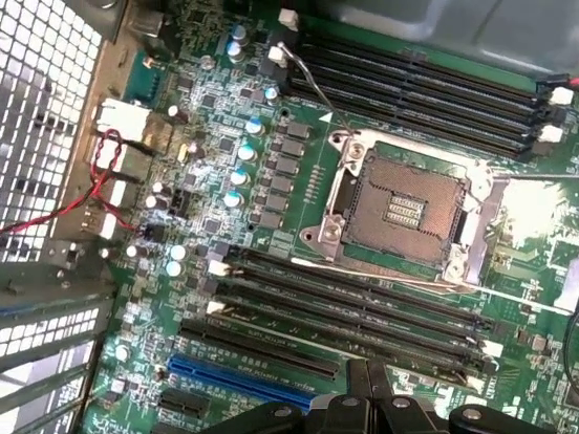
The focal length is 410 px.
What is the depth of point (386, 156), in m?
0.23
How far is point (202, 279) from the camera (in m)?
0.23
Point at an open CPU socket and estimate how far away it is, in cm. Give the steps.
Location: (405, 200)
Opposite edges: (330, 190), (476, 224)
Size in the image = √((476 − 330)² + (224 − 190)²) = 150 px
Actual size ≈ 8.1 cm
Depth = focal length × actual size ÷ size in the image = 410 × 8.1 ÷ 150 = 22.1 cm
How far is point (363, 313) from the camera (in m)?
0.23
